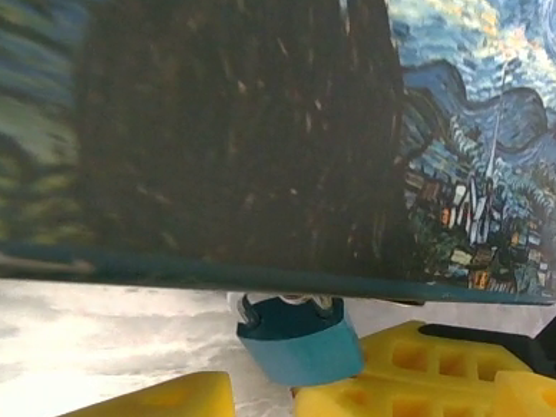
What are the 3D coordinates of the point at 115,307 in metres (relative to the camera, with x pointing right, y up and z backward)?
(-0.038, -0.023, -0.140)

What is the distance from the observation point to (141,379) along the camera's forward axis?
14.8cm

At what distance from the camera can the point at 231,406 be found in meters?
0.096

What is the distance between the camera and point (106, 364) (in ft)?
0.459

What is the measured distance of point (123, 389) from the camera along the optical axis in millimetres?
144

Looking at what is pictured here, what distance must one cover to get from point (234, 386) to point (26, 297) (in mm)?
70

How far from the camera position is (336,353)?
0.116 m

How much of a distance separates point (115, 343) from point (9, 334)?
0.025 meters

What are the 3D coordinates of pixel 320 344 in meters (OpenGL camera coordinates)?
(0.009, -0.028, -0.116)

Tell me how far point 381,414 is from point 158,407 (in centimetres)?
5.6

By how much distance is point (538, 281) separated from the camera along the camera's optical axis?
0.410 ft

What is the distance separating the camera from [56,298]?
0.422 feet

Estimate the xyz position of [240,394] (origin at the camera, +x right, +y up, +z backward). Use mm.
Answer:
(-11, -56, -172)

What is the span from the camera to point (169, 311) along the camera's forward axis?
152mm

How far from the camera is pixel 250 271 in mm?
69
